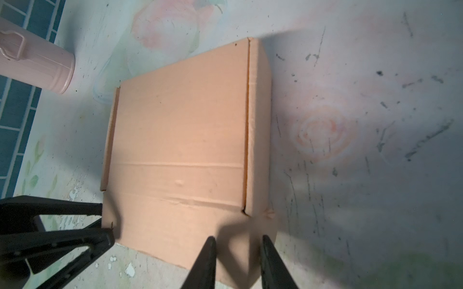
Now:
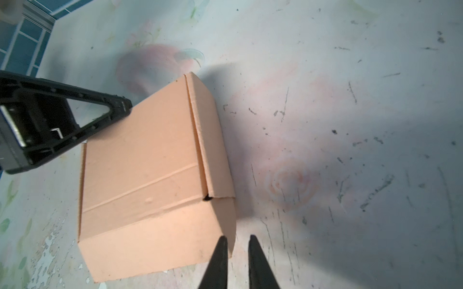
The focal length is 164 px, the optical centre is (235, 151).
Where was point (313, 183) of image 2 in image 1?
[348, 132]
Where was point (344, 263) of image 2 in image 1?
[379, 215]
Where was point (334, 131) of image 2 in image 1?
[379, 73]
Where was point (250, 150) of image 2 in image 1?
[275, 99]
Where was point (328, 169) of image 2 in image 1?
[367, 115]
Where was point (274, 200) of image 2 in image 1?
[300, 151]
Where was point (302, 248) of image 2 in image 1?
[330, 200]
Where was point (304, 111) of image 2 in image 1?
[343, 52]
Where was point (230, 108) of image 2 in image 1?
hidden
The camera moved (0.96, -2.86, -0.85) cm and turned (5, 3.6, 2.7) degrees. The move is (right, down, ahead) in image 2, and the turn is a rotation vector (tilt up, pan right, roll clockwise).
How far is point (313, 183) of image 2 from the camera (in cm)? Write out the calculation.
In image 1: (348, 132)
Lens distortion: small
Without the rotation = (348, 132) rotated by (-5, -3.6, -2.7) degrees = (332, 142)
Shift in y = 142 - 183 = -41 px
Pixels from centre = 142 - 151 = -9 px
Depth = (focal length * move down - pixels from centre * move ahead) / shift = (164 * (-2.86) - (-9) * (-0.85)) / (-41) = (-469.04 - 7.65) / (-41) = -476.69 / (-41) = 11.6 cm
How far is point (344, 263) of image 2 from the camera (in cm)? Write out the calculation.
In image 1: (379, 215)
Lens distortion: small, but non-square pixels can throw off triangulation
Depth ≈ 10.7 cm
